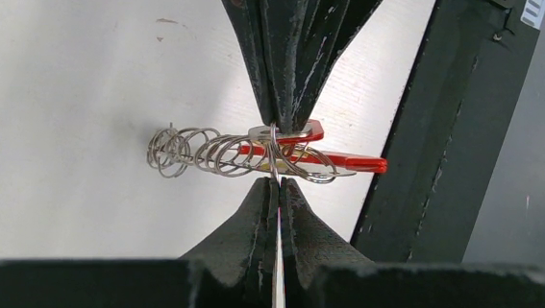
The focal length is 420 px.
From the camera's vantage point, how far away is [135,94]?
1.161ft

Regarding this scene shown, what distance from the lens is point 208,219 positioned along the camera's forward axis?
0.380m

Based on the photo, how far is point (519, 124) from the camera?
0.454m

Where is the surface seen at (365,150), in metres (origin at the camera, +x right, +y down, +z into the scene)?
(0.092, -0.004, 0.411)

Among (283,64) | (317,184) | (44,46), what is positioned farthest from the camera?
(317,184)

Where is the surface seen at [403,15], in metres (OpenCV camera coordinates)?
(0.130, -0.138, 0.405)

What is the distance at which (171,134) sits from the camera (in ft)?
1.186

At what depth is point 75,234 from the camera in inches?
13.96

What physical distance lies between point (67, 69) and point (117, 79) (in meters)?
0.039

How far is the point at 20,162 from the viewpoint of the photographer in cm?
33.9

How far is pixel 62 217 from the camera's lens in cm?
35.1

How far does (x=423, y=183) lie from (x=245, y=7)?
36.7 cm

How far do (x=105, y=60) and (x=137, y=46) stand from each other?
0.095ft

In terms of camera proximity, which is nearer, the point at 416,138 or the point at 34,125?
the point at 34,125

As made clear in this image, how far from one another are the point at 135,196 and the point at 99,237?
4.5 centimetres

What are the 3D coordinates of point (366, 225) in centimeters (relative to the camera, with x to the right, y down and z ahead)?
(9.4, 7.1, 41.9)

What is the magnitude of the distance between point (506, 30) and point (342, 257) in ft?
1.490

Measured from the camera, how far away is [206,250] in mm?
83

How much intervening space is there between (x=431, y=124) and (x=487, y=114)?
2.79 inches

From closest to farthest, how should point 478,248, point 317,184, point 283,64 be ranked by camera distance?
point 283,64, point 317,184, point 478,248

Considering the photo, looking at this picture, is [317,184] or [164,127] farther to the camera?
[317,184]

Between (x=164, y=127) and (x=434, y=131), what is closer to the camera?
(x=164, y=127)

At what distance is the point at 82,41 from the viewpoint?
13.37 inches
